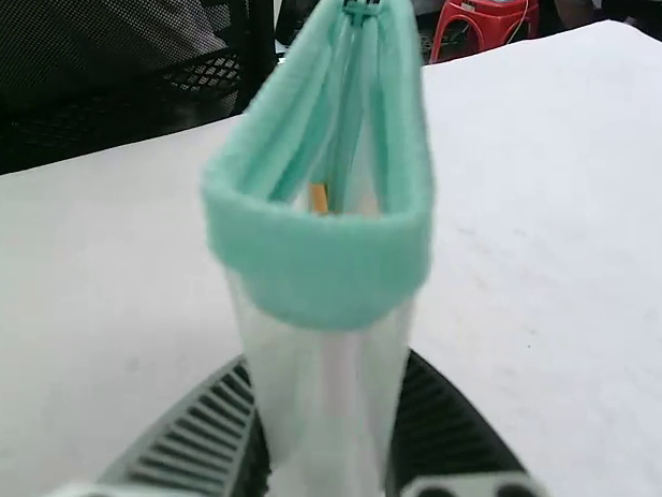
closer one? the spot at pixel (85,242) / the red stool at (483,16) the spot at pixel (85,242)
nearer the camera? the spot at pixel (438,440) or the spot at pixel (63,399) the spot at pixel (438,440)
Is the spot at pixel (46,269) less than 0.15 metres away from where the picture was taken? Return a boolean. false
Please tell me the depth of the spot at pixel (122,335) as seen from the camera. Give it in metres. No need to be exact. 0.30 metres
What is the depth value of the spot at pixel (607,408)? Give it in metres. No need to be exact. 0.26 metres
